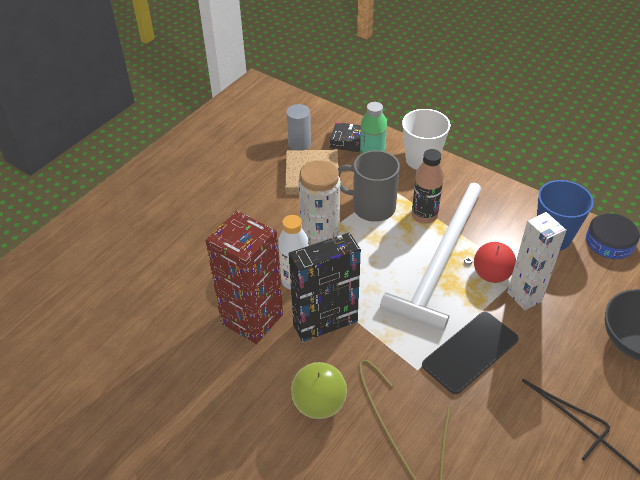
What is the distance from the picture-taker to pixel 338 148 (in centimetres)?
149.5

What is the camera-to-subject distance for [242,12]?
352.4 centimetres

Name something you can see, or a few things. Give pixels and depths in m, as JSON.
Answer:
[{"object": "phone", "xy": [469, 352], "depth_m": 1.155}]

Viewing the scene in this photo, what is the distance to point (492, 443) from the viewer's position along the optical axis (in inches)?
41.75

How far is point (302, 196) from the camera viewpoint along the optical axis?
1243 millimetres

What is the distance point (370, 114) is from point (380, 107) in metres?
0.023

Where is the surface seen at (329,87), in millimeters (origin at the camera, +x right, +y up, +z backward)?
(40, 642, -3114)

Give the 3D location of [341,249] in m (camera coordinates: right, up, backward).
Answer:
(0.031, -0.014, -1.075)

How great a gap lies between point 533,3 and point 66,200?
2.346m

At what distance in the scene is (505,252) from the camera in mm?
1222

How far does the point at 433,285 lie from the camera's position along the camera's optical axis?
1.232 metres

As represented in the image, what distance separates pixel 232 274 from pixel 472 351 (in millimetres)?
394

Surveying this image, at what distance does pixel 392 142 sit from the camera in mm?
1510

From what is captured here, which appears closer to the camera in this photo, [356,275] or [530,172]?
[356,275]

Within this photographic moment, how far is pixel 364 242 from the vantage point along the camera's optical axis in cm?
132.5

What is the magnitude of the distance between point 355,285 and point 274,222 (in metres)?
0.286

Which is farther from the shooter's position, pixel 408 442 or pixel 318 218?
pixel 318 218

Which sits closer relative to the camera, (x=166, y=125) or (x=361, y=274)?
(x=361, y=274)
